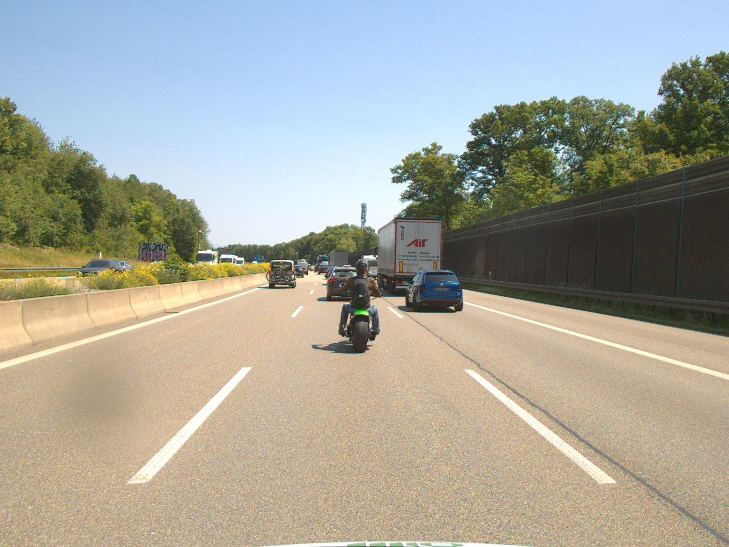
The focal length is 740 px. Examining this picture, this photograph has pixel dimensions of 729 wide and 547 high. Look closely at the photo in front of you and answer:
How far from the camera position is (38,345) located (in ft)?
45.0

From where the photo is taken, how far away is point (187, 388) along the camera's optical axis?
364 inches

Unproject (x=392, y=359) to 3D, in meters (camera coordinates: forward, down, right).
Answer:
(12.41, 1.38, 0.48)

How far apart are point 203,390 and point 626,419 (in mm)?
4945

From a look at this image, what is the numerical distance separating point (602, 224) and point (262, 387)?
26.9 m

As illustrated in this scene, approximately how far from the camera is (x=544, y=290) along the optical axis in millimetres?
37816

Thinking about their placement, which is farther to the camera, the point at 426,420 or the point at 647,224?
the point at 647,224

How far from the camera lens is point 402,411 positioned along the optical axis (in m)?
7.91

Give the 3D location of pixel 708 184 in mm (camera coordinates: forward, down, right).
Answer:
(23914, -2748, 11207)

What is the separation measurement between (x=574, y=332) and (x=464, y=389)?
9526 millimetres

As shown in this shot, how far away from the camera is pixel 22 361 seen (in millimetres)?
11669

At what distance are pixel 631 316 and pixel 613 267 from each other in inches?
328

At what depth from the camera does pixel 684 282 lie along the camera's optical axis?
25.2 m

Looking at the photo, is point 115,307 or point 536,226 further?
point 536,226

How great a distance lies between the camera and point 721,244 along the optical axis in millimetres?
22838

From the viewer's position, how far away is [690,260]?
976 inches

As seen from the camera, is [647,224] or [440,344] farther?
[647,224]

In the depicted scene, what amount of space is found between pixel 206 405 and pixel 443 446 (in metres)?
2.99

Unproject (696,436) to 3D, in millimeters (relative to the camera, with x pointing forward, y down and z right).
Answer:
(6839, 1449, 3087)

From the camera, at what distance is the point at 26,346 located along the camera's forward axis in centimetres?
1326

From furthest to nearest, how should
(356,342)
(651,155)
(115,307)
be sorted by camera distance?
(651,155) > (115,307) > (356,342)

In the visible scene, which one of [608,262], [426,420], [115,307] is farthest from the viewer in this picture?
[608,262]

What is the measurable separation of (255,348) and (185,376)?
3755 mm
